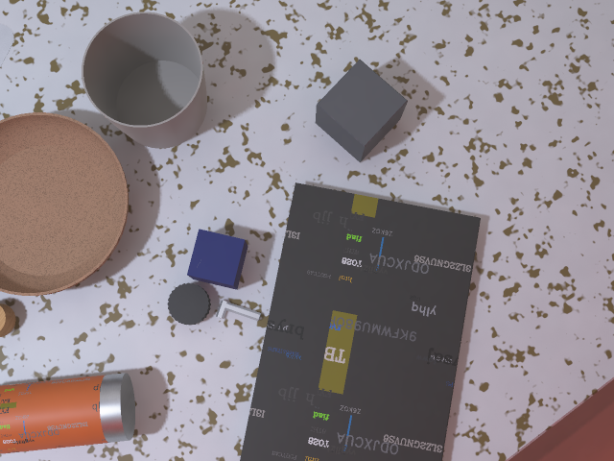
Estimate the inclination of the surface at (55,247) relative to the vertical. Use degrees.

90

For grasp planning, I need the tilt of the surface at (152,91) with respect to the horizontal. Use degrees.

0

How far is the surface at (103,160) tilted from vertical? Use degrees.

43

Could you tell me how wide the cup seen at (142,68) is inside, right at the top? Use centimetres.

8.6

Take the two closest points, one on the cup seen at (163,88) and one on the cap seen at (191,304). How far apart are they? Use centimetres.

11.3

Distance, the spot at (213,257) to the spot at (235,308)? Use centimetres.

5.0

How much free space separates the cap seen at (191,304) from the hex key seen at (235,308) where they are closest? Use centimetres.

0.6

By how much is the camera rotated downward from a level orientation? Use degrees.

81

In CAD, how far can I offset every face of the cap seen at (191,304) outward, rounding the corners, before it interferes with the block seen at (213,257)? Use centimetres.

0.4

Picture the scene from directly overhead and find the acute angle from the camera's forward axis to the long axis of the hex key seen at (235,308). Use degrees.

74

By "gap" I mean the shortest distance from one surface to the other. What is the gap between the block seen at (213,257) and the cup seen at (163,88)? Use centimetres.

7.6

